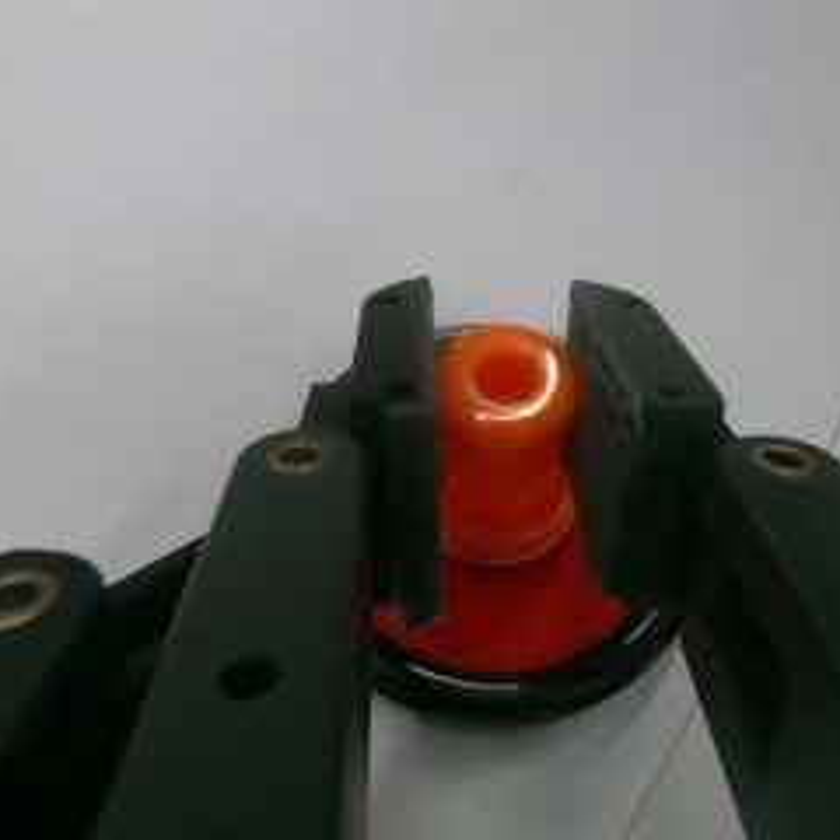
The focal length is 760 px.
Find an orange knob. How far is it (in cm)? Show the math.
Location: (505, 376)
Opposite edges: (507, 327), (507, 561)
Size in the image = 561 - 327 = 234 px
Actual size ≈ 3.2 cm
Distance from the camera = focal length * actual size / size in the image = 760 * 3.2 / 234 = 10.4 cm
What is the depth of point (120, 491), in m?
0.132
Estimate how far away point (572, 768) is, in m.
0.112
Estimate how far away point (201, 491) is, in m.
0.133
